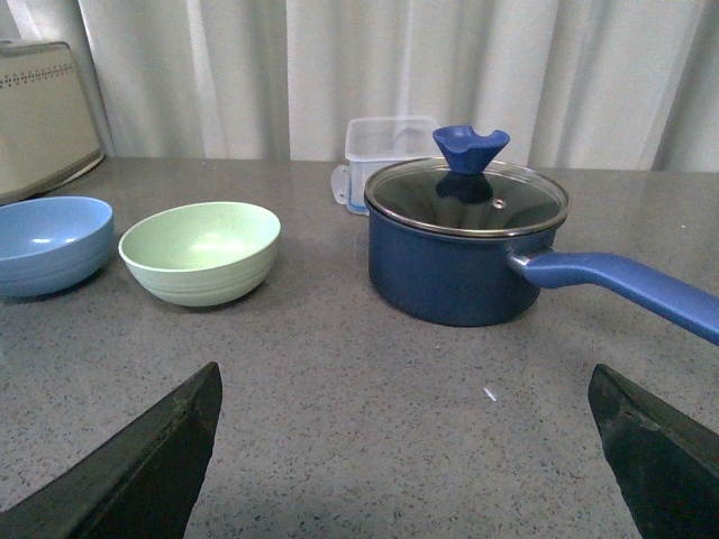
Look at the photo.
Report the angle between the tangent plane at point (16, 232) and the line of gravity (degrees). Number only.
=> 31
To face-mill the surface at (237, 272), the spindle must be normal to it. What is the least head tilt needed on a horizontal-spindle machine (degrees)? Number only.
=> 12
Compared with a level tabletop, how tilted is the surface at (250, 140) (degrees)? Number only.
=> 87
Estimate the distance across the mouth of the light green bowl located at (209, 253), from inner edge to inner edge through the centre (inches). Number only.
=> 5.0
